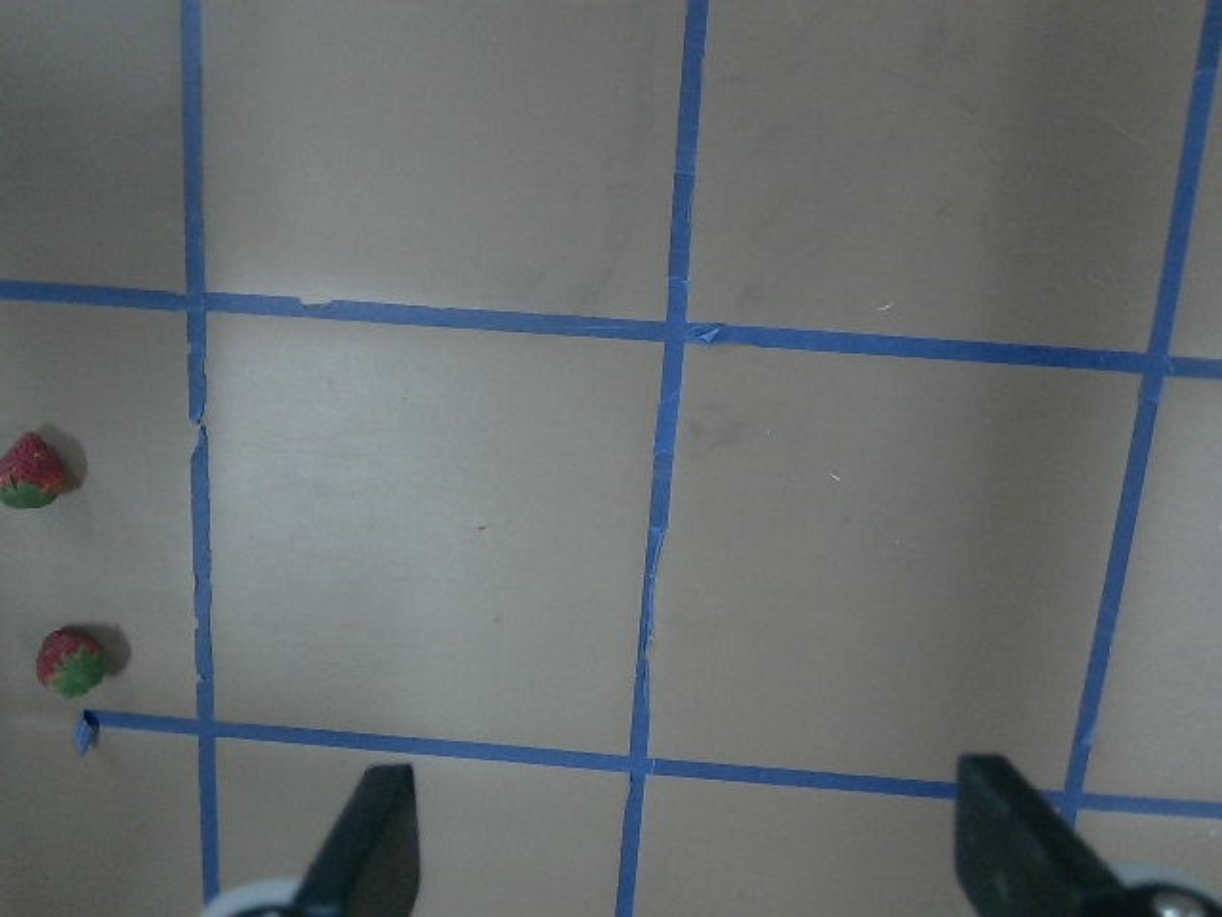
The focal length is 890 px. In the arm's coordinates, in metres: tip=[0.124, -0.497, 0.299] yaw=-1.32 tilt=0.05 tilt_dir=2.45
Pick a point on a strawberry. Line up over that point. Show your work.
Strawberry: at (31, 469)
Spot straight below the gripper: (667, 494)
Error right in the image ~ -0.323 m
Error up in the image ~ 0.022 m
Image right, in the arm's axes = (cos(yaw), sin(yaw)) = (cos(-1.32), sin(-1.32)) = (0.248, -0.969)
Image up, in the arm's axes = (-sin(yaw), cos(yaw)) = (0.969, 0.248)
Move = error right * image right + error up * image up = -0.323 * (0.248, -0.969) + 0.022 * (0.969, 0.248) = (-0.059, 0.318) m
Goal = tip + move = (0.124, -0.497) + (-0.059, 0.318) = (0.065, -0.179) m
Distance to move = sqrt((-0.059)**2 + 0.318**2) = 0.323 m
Lined up before the move (within 0.02 m)? 0.323 >= 0.02, so no
